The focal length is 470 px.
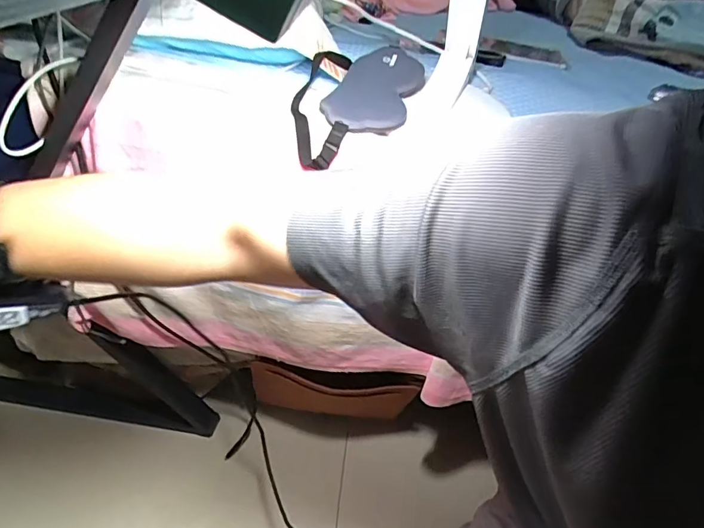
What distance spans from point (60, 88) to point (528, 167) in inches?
19.54

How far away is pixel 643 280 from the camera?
179mm

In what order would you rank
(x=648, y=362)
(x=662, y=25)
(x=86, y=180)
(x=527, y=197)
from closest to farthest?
(x=648, y=362)
(x=527, y=197)
(x=86, y=180)
(x=662, y=25)

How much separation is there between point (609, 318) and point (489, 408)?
115mm

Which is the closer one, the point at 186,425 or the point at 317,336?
the point at 317,336

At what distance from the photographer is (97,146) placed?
515 millimetres

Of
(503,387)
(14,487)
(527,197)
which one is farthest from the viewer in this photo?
(14,487)

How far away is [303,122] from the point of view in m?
0.497

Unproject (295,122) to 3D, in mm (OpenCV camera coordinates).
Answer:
(-60, -149, 492)

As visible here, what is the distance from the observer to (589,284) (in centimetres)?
19.4

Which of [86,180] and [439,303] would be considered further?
[86,180]

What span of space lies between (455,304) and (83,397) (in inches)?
32.06

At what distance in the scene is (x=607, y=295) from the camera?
0.615 feet

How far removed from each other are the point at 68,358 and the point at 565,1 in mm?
1377

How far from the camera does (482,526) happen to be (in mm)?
457

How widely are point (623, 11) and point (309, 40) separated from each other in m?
0.922

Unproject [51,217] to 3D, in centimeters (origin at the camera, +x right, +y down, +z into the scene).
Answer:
(-20.9, -3.2, 32.5)

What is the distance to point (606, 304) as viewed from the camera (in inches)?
7.40

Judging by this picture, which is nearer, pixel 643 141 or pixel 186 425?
pixel 643 141

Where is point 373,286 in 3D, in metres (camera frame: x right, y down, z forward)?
(0.013, 0.014, 0.282)

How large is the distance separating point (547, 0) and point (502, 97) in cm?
88.4

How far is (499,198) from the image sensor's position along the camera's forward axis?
0.223 metres

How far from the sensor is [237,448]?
0.803m
